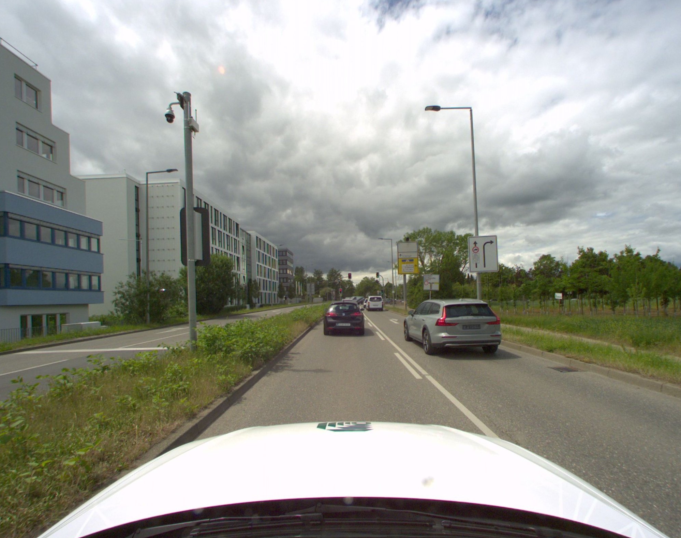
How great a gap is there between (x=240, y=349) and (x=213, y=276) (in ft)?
78.3

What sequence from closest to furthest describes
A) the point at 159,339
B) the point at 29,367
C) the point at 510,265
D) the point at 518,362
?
the point at 518,362, the point at 29,367, the point at 159,339, the point at 510,265

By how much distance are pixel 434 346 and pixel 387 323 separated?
11443mm

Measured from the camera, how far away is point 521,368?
6.78 metres

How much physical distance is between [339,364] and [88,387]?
4.64 metres

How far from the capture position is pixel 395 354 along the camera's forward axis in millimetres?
8601

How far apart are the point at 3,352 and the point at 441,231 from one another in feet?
163

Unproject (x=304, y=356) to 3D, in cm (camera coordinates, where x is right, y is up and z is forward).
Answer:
(-96, -228, 854)

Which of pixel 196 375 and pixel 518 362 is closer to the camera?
pixel 196 375

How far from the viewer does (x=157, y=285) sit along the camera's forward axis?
22685 mm

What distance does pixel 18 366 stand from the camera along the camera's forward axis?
28.0ft

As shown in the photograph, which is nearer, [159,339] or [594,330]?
[159,339]

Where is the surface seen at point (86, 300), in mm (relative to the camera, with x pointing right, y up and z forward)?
(-23286, -2873, 30061)

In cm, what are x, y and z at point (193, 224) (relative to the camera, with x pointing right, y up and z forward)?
(-342, 101, 783)

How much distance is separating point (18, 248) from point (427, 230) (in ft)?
159

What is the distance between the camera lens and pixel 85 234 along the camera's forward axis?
30867 millimetres

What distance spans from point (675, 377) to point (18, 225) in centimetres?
3559

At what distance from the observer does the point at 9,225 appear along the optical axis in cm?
2449

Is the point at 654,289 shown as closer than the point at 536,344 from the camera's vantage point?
No

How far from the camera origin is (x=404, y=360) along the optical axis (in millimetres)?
7779

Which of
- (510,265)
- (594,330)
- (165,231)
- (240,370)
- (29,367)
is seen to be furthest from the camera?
(510,265)

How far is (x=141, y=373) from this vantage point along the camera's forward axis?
522 cm

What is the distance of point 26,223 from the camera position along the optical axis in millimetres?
25452
